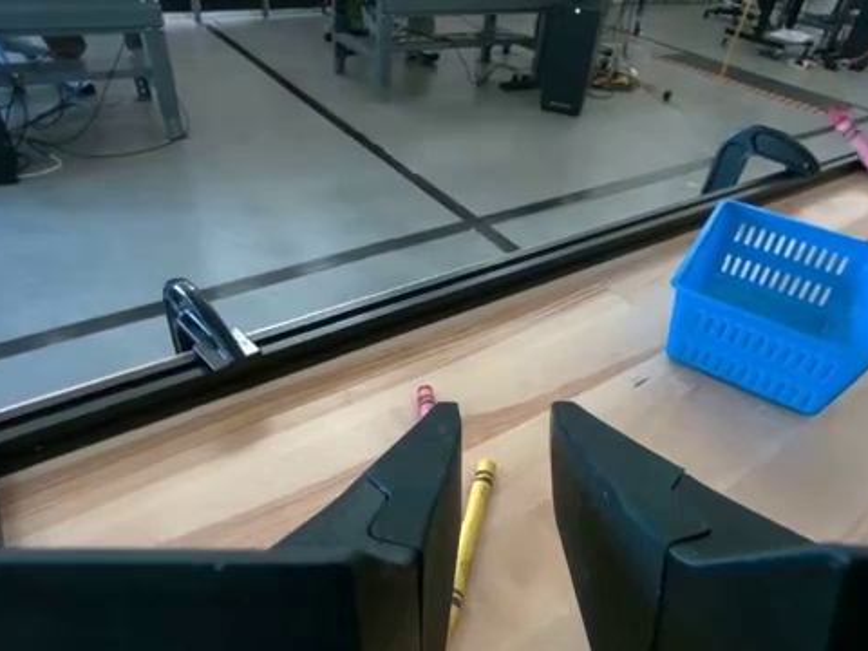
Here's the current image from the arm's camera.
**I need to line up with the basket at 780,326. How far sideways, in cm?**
16.2 cm to the right

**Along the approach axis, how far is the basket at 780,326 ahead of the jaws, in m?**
0.196 m

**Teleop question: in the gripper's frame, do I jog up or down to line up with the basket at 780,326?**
down

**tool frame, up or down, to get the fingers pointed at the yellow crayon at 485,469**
down

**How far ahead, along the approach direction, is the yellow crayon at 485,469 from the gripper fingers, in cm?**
14.6 cm

